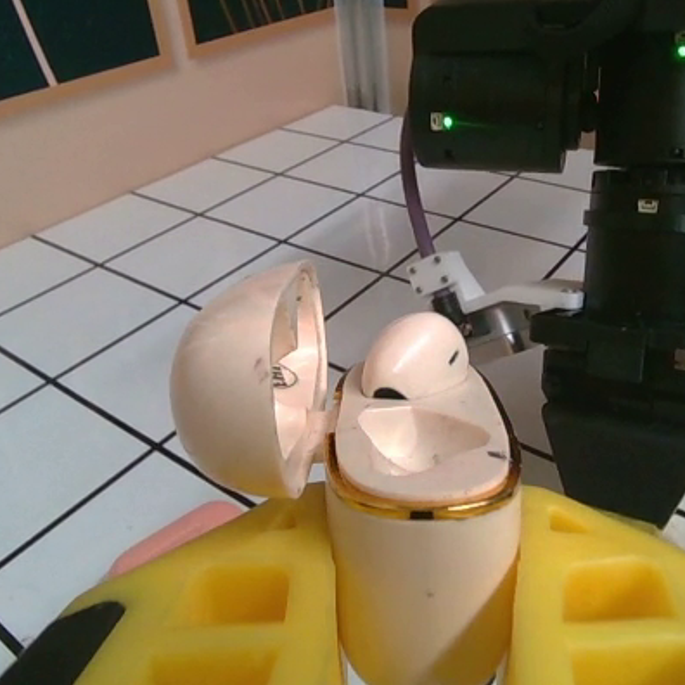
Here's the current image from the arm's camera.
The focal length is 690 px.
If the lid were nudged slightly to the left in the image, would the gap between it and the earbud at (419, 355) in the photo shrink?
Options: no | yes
no
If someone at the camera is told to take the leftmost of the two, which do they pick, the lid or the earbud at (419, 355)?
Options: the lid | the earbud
the lid
